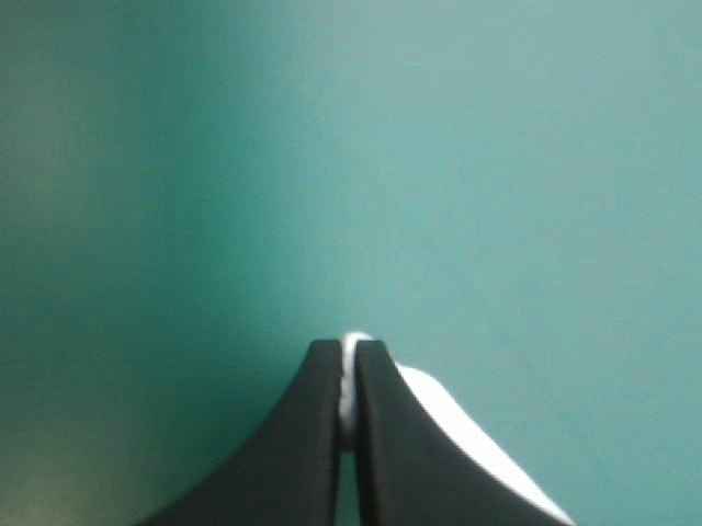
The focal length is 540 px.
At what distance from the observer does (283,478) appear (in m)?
0.068

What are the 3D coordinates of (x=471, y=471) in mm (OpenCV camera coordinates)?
(16, 30, 70)

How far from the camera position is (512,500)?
2.50 inches

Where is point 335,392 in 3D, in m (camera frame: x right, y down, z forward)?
(-0.002, 0.027, 0.095)

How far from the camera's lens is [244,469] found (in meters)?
0.070

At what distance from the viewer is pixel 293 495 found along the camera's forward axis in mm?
64

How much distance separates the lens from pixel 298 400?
0.089 meters

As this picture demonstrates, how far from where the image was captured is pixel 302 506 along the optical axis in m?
0.061

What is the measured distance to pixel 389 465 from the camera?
7.1 cm

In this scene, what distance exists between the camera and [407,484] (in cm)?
6.7

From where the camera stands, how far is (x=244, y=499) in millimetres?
63
